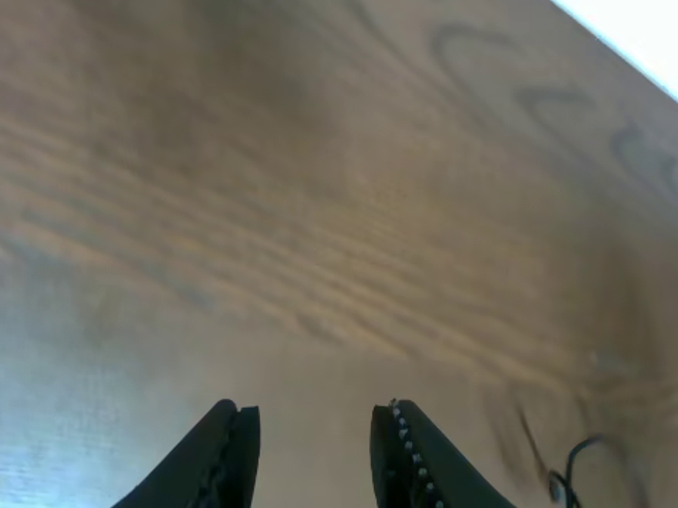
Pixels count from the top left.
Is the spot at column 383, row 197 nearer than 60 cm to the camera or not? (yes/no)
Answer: Yes
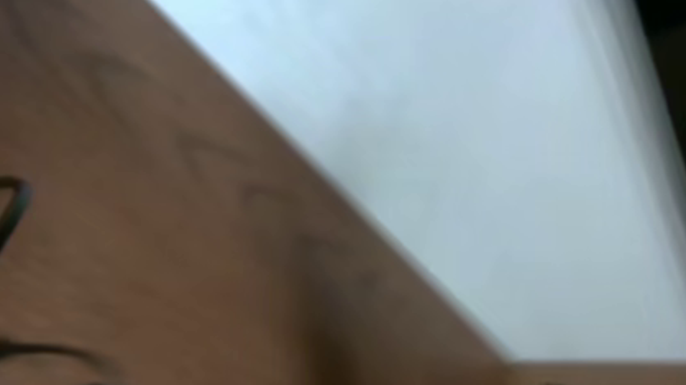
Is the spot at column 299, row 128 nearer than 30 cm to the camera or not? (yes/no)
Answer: No
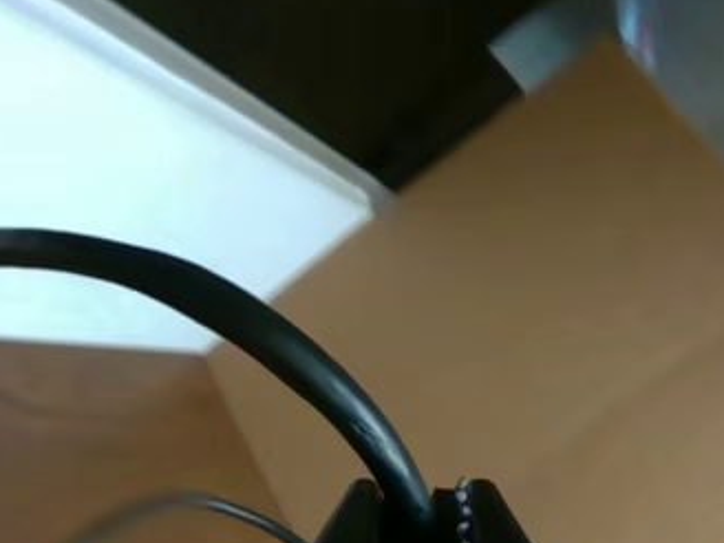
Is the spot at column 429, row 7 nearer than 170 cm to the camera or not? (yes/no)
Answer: Yes
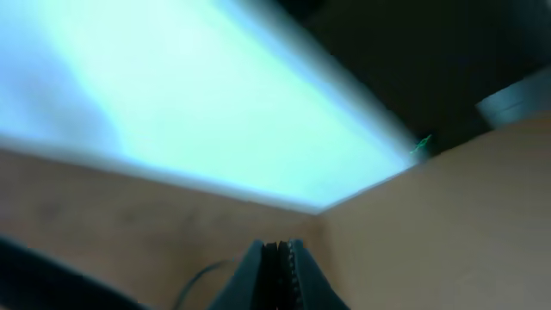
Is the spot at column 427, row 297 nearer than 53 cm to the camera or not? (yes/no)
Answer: No
